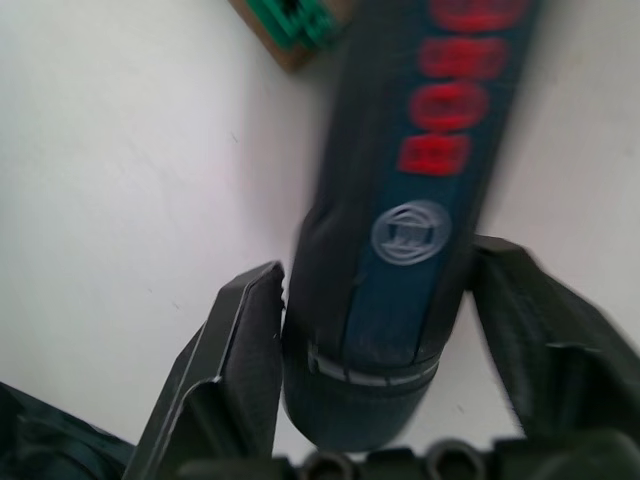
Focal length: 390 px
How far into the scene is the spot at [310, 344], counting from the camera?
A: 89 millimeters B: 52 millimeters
A
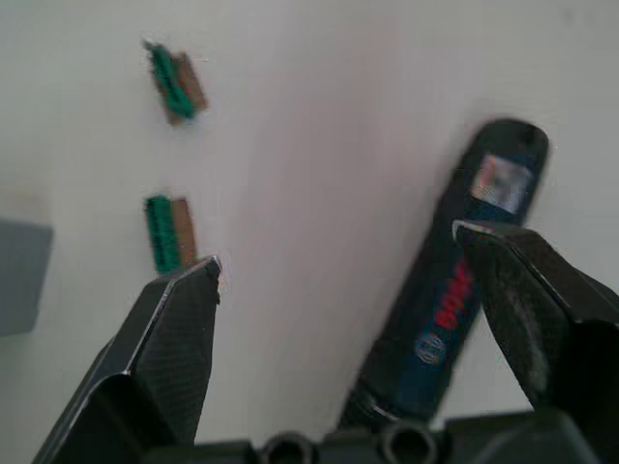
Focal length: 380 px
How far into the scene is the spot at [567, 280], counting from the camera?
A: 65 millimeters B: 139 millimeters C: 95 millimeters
A
